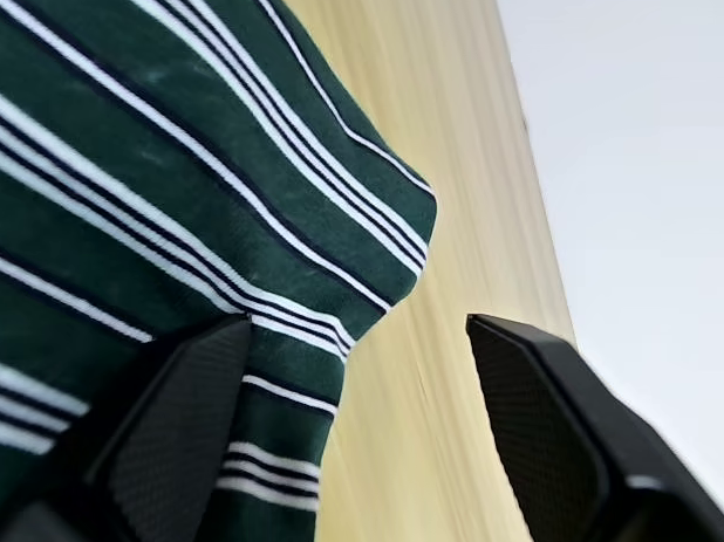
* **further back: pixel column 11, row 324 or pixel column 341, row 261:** Pixel column 341, row 261.
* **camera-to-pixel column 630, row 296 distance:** 21 in.
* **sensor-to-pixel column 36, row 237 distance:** 3 in.
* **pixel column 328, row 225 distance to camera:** 5 in.
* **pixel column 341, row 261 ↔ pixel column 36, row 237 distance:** 3 in.
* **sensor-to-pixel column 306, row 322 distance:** 5 in.
